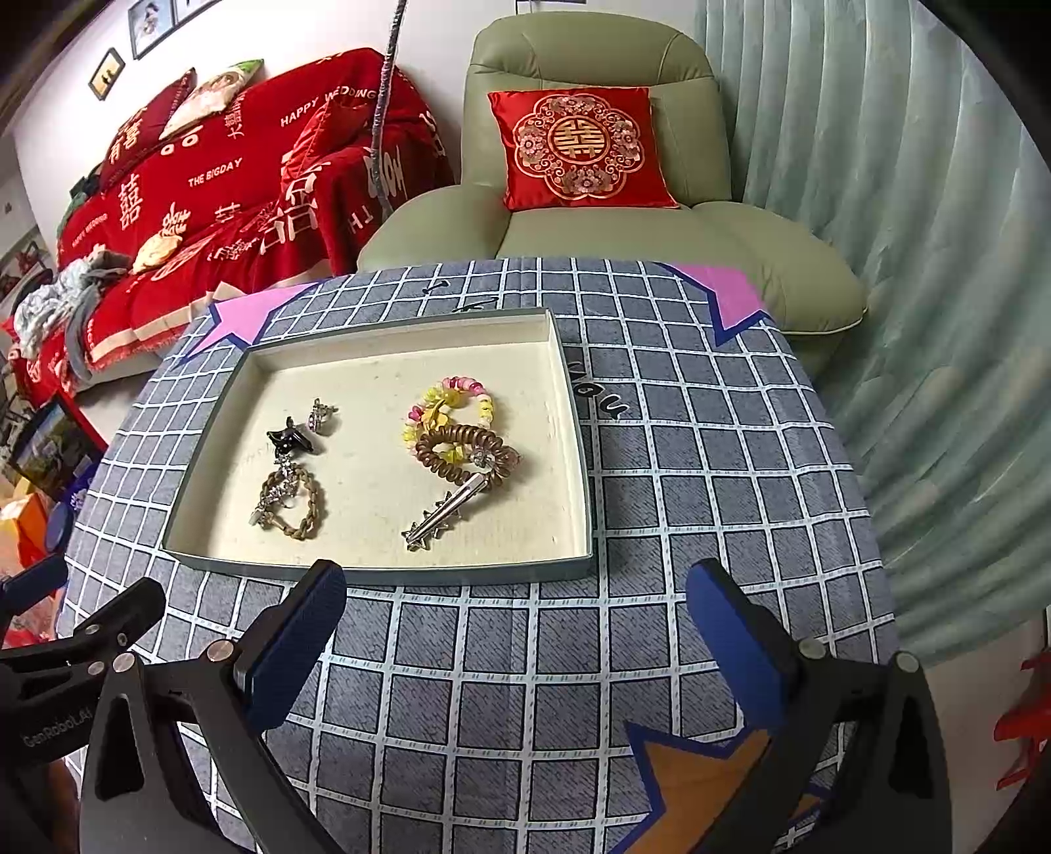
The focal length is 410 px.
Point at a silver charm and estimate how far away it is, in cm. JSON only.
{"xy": [435, 523], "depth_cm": 23.5}
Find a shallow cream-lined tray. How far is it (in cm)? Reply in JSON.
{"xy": [527, 529], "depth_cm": 23.9}
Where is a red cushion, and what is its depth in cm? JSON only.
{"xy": [575, 146], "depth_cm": 72.8}
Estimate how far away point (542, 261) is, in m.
0.428
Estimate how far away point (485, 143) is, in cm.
84.0
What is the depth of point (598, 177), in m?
0.753
